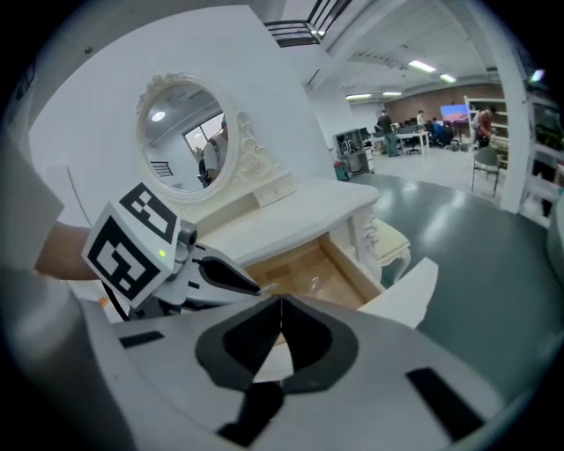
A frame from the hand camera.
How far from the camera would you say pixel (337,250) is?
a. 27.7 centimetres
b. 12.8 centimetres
a
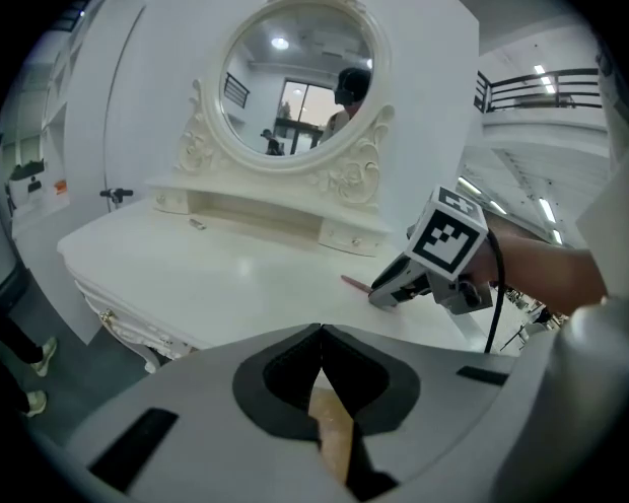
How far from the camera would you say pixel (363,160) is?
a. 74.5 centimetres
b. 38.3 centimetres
b
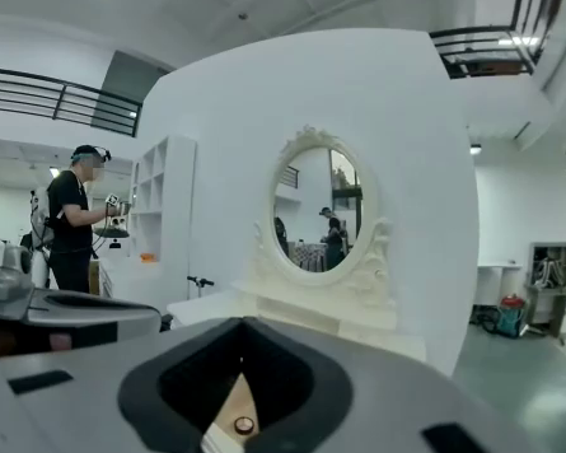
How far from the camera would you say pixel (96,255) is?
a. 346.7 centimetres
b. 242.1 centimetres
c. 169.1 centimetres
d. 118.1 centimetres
c
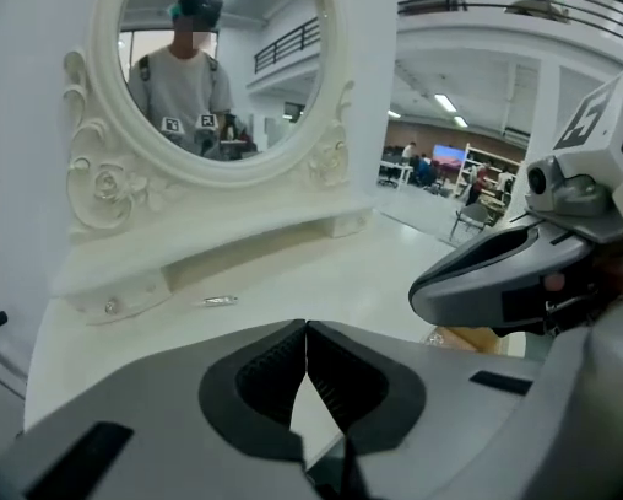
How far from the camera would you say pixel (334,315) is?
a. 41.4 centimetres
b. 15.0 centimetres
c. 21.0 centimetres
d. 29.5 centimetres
d
